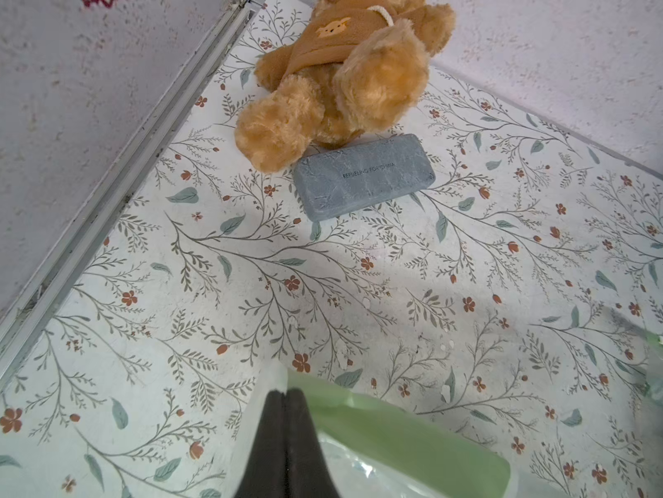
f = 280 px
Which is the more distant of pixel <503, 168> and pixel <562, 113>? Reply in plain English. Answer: Pixel <562, 113>, I'd say.
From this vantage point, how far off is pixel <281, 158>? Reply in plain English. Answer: Somewhere near 26.2 centimetres.
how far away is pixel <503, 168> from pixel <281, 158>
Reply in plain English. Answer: It comes to 33.4 centimetres.
